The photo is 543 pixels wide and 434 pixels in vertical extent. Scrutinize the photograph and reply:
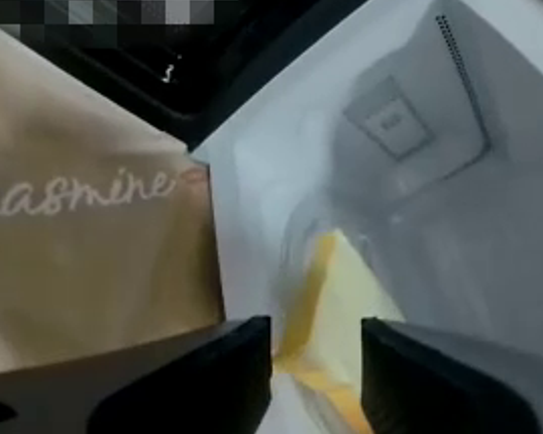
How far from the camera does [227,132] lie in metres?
0.23

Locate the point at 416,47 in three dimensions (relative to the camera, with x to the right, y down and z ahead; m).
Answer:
(0.097, -0.114, 0.171)

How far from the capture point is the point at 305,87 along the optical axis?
20.0 cm

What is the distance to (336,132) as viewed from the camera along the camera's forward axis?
0.851 feet

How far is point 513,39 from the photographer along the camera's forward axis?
99mm

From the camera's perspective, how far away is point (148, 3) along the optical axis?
16.2 centimetres

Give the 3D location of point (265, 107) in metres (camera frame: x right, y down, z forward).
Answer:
(-0.006, -0.080, 0.214)

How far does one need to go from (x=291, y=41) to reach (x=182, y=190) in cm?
13.9

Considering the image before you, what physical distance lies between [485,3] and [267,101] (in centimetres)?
15.3

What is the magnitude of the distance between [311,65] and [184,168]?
0.426 feet

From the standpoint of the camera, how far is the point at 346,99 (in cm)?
22.1

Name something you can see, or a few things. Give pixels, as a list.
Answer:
- food [323,281]

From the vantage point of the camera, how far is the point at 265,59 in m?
0.18

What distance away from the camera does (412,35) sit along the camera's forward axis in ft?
0.53
